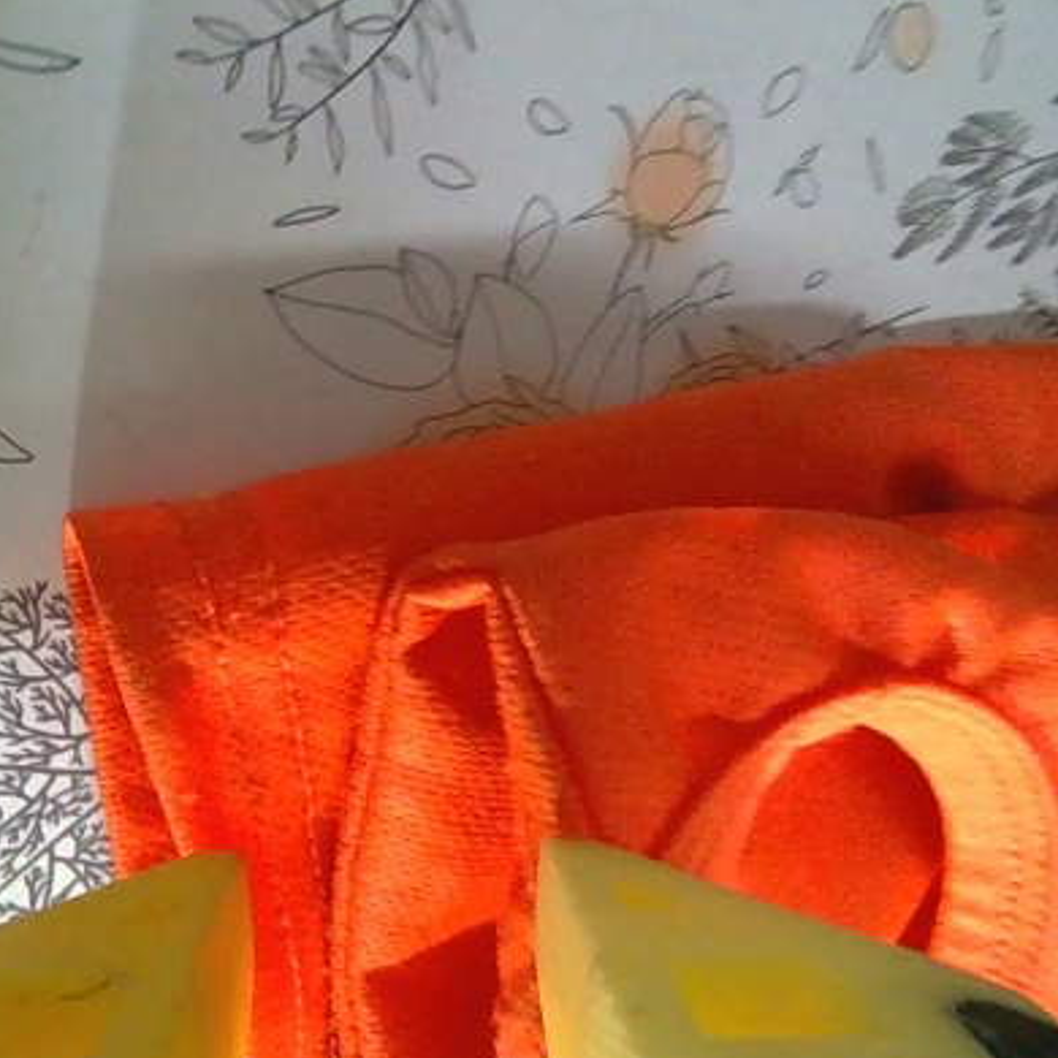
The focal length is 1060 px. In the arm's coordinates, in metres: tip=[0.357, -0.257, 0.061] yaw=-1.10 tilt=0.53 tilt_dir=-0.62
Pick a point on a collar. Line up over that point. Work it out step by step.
Collar: pixel (977, 771)
Where the gripper would land: (305, 805)
Gap right in the picture ≈ 0.077 m
Gap up in the picture ≈ -0.005 m (measured in the arm's xy plane; from this camera angle, the point appears above the landing spot)
Picture right, in the arm's axes = (cos(yaw), sin(yaw)) = (cos(-1.10), sin(-1.10)) = (0.454, -0.891)
Picture up, in the arm's axes = (-sin(yaw), cos(yaw)) = (0.891, 0.454)
Move = gap right · picture right + gap up · picture up = 0.077 · (0.454, -0.891) + (-0.005) · (0.891, 0.454) = (0.031, -0.071) m
Goal = tip + move = (0.357, -0.257) + (0.031, -0.071) = (0.388, -0.328) m
Length of the move = √(0.031² + (-0.071)²) = 0.077 m
Lined up before the move (within 0.02 m)? 0.077 ≥ 0.02, so no
